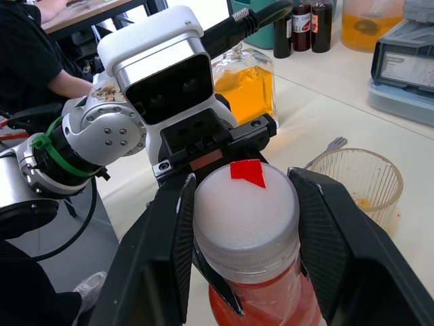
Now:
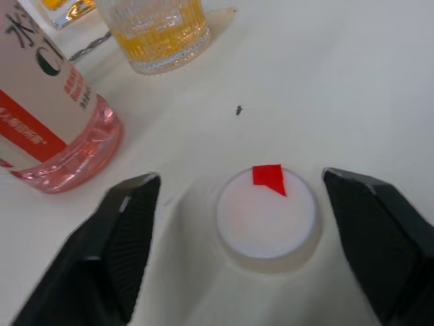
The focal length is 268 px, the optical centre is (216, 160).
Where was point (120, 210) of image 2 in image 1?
on the gripper
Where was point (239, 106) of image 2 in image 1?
out of view
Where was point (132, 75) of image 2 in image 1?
hidden
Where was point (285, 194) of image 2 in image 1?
moved
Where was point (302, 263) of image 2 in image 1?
out of view
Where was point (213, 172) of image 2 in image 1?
out of view
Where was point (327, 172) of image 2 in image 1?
on the gripper
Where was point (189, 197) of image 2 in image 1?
out of view
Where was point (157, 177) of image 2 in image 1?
on the gripper
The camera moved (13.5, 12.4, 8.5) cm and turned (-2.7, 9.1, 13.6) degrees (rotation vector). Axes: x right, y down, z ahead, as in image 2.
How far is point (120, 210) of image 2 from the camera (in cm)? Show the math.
Same point in image 1: it moves with the camera, so can't triangulate
Estimated depth ≈ 6.9 cm
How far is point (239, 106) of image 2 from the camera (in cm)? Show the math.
Same point in image 1: out of view, so can't triangulate
Estimated depth ≈ 14.9 cm
